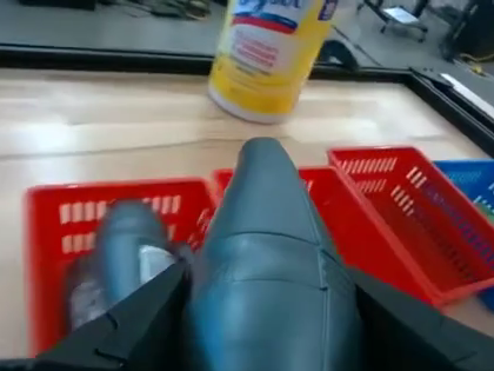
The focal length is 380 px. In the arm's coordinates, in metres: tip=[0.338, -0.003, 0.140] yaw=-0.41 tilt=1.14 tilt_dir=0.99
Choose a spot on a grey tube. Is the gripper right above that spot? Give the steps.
Grey tube: at (259, 237)
Spot straight below the gripper: (261, 282)
Gap right in the image ≈ -0.011 m
Gap up in the image ≈ -0.005 m, ignoring height (the point only appears above the landing spot because of the viewpoint)
Image right, in the arm's axes = (cos(yaw), sin(yaw)) = (cos(-0.41), sin(-0.41)) = (0.917, -0.399)
Image up, in the arm's axes = (-sin(yaw), cos(yaw)) = (0.399, 0.917)
Move = gap right × image right + gap up × image up = -0.011 × (0.917, -0.399) + (-0.005) × (0.399, 0.917) = (-0.012, 0.000) m
Goal = tip + move = (0.338, -0.003) + (-0.012, 0.000) = (0.326, -0.003) m
Distance to move = √((-0.012)² + 0.000²) = 0.012 m
Lined up (within 0.02 m)? 0.012 < 0.02, so yes
